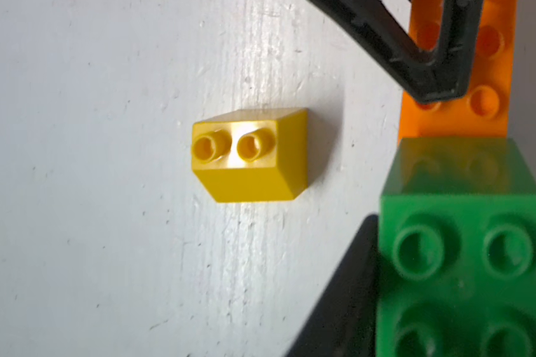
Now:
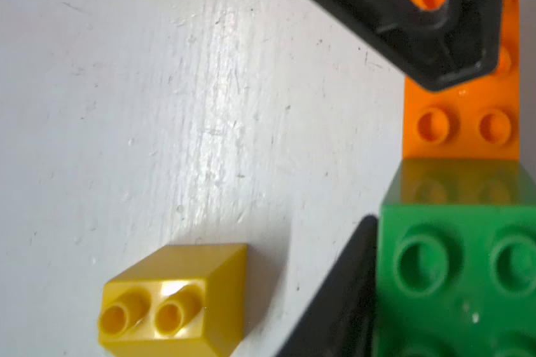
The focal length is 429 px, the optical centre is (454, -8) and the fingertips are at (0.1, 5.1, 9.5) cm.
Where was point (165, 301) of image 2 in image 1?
[244, 135]
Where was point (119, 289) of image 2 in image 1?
[205, 128]
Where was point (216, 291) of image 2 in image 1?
[285, 136]
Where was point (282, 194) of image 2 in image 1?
[335, 65]
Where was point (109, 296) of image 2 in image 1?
[197, 132]
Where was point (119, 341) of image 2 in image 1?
[208, 169]
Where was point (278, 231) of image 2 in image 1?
[333, 97]
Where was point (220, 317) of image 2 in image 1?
[289, 159]
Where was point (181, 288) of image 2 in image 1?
[256, 128]
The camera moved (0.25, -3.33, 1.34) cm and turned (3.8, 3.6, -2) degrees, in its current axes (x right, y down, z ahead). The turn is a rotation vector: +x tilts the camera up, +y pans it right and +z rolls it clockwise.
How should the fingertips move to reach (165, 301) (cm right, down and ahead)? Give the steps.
Match in image 1: (244, 135)
Lens distortion: small
Corrected for the turn = (244, 135) rotated by (-3.8, -3.6, 2) degrees = (198, 165)
Shift in y = 165 - 301 = -136 px
Pixels from centre = 165 - (-8) = 173 px
Depth = (focal length × move down - pixels from centre × move ahead) / shift = (429 × (-3.33) - 173 × 1.34) / (-136) = (-1428.57 - 231.82) / (-136) = -1660.39 / (-136) = 12.2 cm
Right of the camera ≈ -8.3 cm
Down from the camera ≈ 8.2 cm
From the fingertips = (right, down, depth) - fingertips = (-8.3, 8.2, 12.2) - (0.1, 5.1, 9.5) = (-8.4, 3.1, 2.7) cm
Between the fingers? no
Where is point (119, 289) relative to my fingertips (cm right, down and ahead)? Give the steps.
Match in image 1: (205, 128)
Lens distortion: small
Corrected for the turn = (205, 128) rotated by (-3.8, -3.6, 2) degrees = (155, 156)
Shift in y = 156 - 289 = -133 px
Pixels from centre = 156 - (-8) = 164 px
Depth = (focal length × move down - pixels from centre × move ahead) / shift = (429 × (-3.33) - 164 × 1.34) / (-133) = (-1428.57 - 219.76) / (-133) = -1648.33 / (-133) = 12.4 cm
Right of the camera ≈ -9.8 cm
Down from the camera ≈ 8.1 cm
From the fingertips = (right, down, depth) - fingertips = (-9.8, 8.1, 12.4) - (0.1, 5.1, 9.5) = (-9.9, 3.0, 2.9) cm
Between the fingers? no
